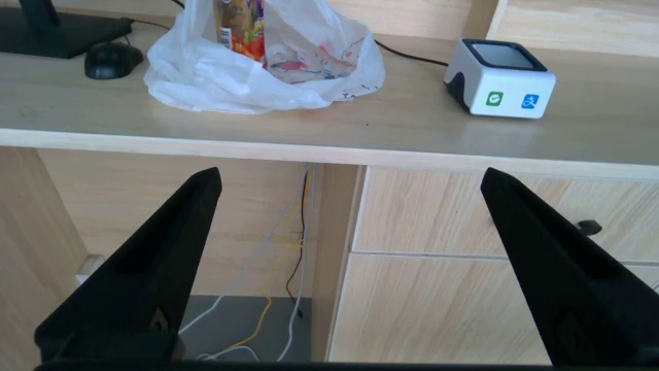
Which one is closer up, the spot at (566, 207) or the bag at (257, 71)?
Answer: The bag at (257, 71).
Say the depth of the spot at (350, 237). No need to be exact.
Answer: 16 in.
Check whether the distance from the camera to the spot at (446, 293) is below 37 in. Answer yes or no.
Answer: Yes.
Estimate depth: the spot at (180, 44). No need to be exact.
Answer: 14 in.
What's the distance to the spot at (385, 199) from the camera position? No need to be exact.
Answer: 15 in.
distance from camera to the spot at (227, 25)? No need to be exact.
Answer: 15 in.
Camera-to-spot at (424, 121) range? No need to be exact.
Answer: 15 in.
